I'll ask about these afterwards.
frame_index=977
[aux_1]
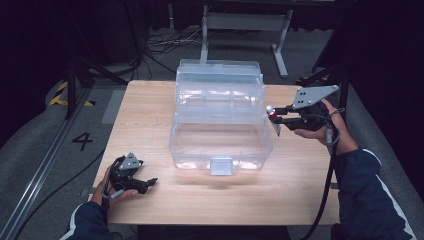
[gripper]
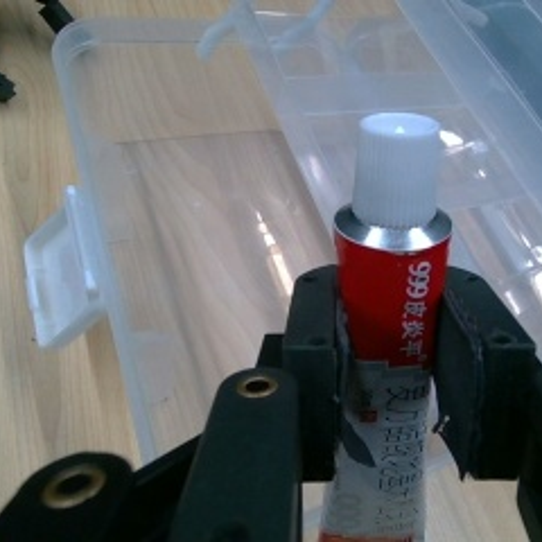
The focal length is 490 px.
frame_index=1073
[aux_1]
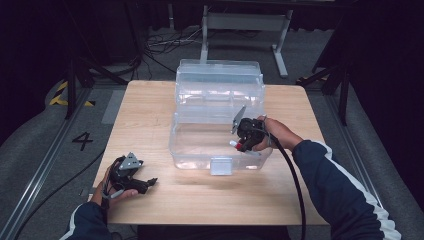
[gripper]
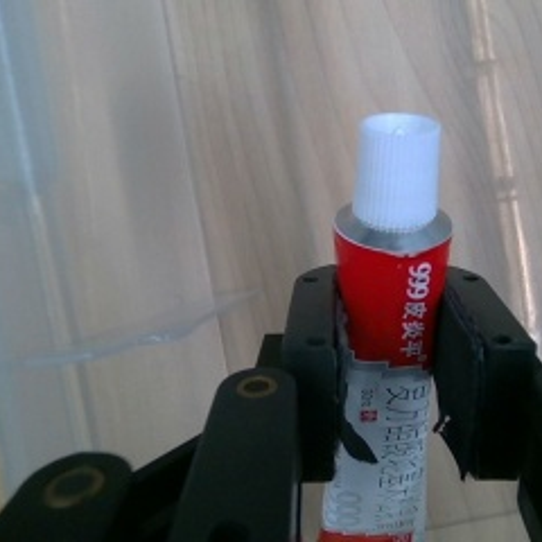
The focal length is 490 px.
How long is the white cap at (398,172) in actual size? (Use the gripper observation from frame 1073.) roughly 2.0 centimeters
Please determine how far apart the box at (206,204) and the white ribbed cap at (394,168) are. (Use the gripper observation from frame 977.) roughly 32.5 centimeters
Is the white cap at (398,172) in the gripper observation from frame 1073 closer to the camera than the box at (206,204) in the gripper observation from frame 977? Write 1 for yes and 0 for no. 1
